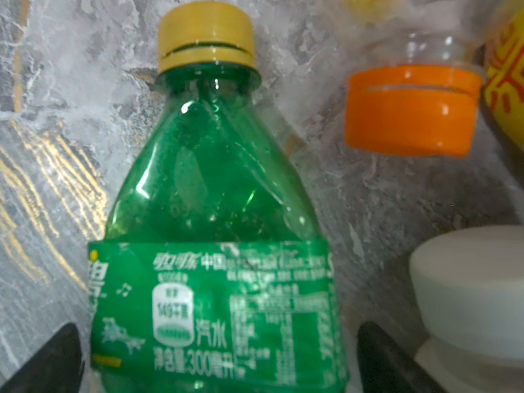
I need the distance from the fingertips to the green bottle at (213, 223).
~4 cm
